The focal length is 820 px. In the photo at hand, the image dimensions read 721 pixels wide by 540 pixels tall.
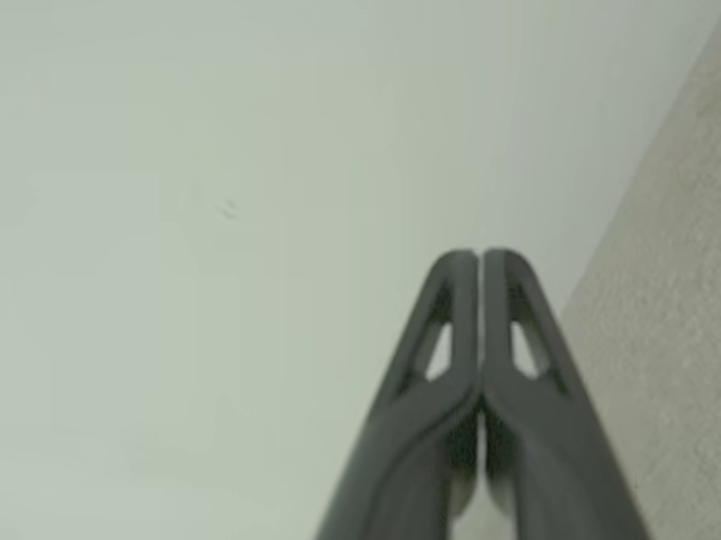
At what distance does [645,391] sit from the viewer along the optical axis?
0.33 m

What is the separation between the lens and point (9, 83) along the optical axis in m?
0.68

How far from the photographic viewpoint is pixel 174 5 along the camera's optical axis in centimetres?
62.4

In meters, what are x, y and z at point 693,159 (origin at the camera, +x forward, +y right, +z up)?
(0.346, 0.149, 0.049)

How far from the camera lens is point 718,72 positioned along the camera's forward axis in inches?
13.61

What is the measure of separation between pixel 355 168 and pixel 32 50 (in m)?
0.27

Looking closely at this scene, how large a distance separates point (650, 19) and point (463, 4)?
0.14 metres

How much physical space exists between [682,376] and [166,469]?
28.68 inches

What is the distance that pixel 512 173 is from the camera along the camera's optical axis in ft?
2.21

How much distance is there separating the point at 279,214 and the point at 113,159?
0.467 ft

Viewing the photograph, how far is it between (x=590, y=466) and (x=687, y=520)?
22.7cm

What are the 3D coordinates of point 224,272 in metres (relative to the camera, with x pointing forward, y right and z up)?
(0.765, -0.121, -0.001)

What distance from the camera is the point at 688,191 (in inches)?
13.56

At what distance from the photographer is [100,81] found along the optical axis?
0.67m

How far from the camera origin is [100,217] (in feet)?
2.44

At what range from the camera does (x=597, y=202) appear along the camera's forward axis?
677 mm

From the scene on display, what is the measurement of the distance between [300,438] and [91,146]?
370mm

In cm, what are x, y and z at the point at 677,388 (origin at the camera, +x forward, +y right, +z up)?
(30.4, 12.2, -4.6)
